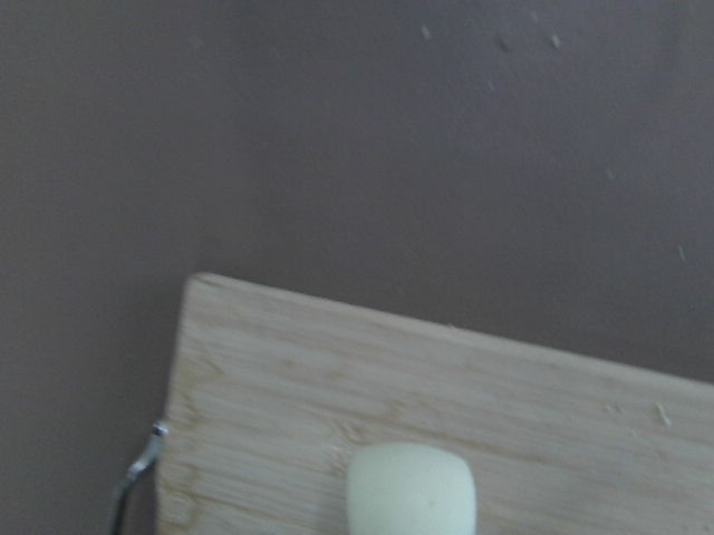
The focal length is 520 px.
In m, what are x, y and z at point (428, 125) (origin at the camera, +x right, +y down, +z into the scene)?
(0.029, -0.058, 0.211)

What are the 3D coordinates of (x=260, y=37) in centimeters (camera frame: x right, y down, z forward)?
(-4.1, -9.6, 21.6)

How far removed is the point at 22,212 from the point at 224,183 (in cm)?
9.4

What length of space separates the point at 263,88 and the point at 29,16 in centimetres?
11.0

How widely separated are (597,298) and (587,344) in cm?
1.9

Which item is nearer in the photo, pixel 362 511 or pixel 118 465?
pixel 362 511

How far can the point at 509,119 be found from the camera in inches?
8.18

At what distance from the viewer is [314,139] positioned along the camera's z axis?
0.708 feet

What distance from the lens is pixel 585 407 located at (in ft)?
0.66

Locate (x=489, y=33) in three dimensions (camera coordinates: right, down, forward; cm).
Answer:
(5.2, -9.3, 20.7)

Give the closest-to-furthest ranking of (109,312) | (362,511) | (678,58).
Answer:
1. (362,511)
2. (678,58)
3. (109,312)

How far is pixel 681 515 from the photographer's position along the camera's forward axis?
200 mm

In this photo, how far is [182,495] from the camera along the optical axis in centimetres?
22.1

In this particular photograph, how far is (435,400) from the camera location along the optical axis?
208mm

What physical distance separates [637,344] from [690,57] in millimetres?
115

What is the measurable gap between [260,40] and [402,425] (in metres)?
0.17

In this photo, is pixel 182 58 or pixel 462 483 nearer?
pixel 462 483

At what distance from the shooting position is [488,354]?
0.21 meters

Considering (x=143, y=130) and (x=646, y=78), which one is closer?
(x=646, y=78)

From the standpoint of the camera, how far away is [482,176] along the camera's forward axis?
0.689 ft

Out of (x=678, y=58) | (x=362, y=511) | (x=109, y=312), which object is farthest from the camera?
(x=109, y=312)

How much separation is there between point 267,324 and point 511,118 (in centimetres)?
13.0

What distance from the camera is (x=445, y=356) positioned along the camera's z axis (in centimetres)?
20.7
